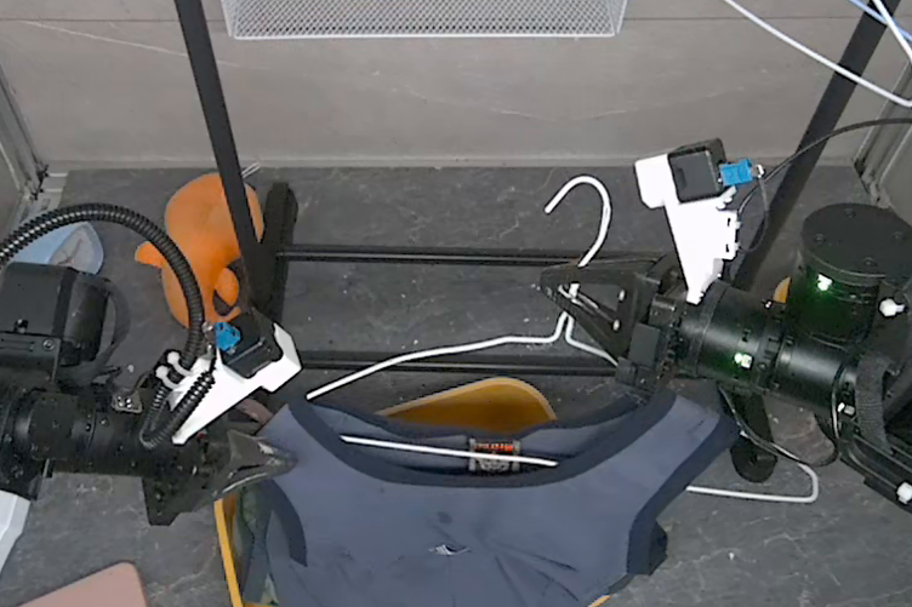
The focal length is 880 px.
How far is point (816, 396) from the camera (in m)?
0.499
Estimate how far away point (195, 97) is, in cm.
80.2
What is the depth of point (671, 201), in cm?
52.6
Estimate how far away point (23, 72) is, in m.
1.150
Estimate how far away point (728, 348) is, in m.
0.518
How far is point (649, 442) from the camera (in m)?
0.630
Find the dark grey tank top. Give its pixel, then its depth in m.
(391, 554), 0.750 m
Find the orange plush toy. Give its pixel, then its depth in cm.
(198, 208), 107.4 cm
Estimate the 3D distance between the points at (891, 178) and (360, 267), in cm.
76.9
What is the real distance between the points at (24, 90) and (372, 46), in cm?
47.0
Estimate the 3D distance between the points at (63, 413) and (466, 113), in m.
0.801
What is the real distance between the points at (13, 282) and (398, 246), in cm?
66.8
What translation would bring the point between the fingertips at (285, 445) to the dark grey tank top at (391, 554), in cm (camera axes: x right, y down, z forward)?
7.6, 11.6, 10.0
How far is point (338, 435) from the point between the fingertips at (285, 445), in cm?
4.0
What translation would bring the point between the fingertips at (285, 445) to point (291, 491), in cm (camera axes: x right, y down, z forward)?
0.1, 4.0, 2.3
